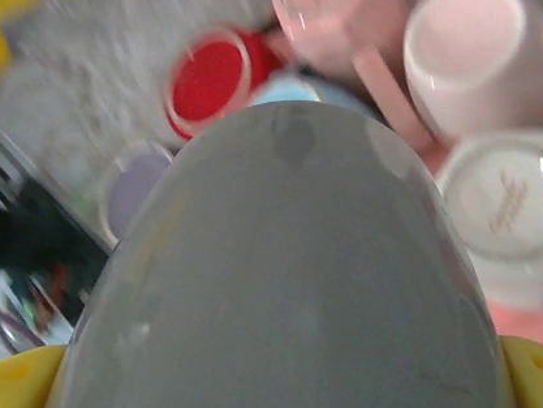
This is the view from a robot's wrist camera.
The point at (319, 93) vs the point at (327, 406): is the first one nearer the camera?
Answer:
No
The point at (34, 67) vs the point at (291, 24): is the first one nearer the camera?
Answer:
No
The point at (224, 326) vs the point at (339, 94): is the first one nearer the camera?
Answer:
Yes
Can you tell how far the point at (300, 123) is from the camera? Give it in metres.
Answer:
The depth is 0.098 meters.
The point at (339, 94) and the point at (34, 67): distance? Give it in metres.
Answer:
Around 0.486 meters.
